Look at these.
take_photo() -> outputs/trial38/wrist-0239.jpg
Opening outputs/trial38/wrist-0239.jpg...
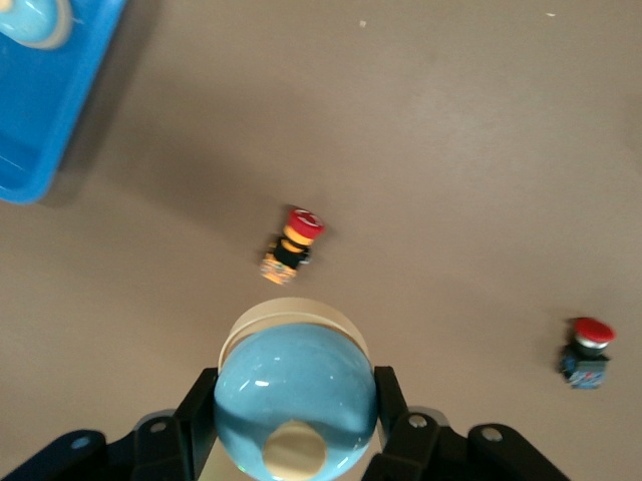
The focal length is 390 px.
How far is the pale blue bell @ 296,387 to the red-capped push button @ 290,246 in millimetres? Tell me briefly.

Close to 279 mm.

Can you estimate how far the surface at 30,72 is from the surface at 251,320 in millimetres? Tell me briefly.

Close to 384 mm.

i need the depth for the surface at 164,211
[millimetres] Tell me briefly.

Somewhere near 411 mm.

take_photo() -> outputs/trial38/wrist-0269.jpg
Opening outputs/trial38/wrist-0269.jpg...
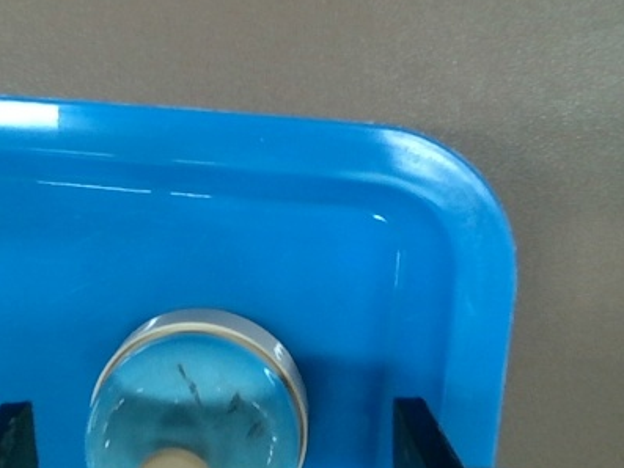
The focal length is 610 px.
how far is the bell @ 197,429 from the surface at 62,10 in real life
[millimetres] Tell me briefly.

Close to 125 mm.

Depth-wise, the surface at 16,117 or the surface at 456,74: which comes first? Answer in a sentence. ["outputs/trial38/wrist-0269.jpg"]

The surface at 16,117 is the nearer one.

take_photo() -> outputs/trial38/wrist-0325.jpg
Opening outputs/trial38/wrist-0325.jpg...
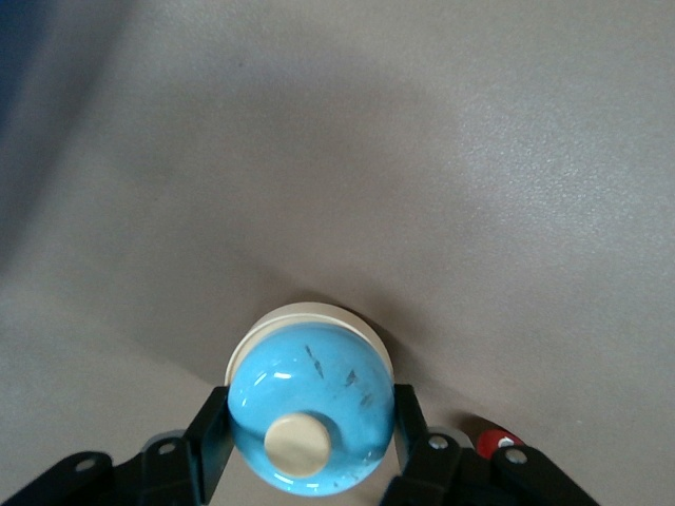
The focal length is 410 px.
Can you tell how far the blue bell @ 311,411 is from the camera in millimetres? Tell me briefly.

122 mm, roughly.

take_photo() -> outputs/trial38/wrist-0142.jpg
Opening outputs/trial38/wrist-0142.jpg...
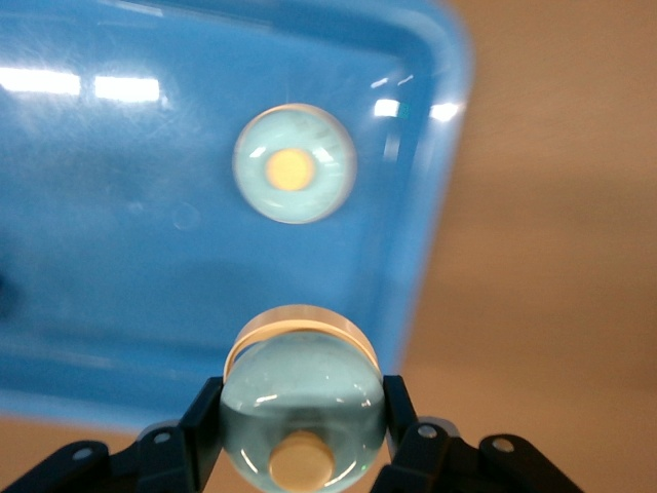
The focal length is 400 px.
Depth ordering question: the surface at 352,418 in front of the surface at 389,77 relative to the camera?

yes

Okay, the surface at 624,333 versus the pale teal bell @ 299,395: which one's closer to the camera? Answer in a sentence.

The pale teal bell @ 299,395 is the nearer one.

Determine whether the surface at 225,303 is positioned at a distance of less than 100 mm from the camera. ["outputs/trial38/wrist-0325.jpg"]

no

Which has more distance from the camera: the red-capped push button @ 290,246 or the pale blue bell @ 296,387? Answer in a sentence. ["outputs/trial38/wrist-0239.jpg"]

The farther one is the red-capped push button.

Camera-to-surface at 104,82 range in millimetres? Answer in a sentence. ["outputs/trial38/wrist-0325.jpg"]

It's 146 mm away.

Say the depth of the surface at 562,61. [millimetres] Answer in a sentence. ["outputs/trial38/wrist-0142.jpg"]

I'd say 219 mm.

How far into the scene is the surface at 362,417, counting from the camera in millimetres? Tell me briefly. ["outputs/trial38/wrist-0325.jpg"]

125 mm, roughly.

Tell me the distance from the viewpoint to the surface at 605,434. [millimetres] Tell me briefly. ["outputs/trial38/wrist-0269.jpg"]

Looks like 192 mm.

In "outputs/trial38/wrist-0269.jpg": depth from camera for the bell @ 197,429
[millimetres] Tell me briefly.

150 mm, roughly.

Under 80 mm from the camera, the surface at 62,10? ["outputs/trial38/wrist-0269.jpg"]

no

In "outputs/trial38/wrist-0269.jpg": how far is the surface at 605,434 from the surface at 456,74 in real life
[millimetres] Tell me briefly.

Roughly 115 mm in a straight line.

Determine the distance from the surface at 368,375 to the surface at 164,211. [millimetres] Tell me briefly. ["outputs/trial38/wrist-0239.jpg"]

~343 mm

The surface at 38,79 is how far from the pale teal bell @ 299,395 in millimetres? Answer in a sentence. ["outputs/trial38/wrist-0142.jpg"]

I'd say 222 mm.

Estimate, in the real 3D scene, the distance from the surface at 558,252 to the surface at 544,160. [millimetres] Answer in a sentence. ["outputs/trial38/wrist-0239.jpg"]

The distance is about 104 mm.

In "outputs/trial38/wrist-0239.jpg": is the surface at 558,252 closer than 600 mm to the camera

yes

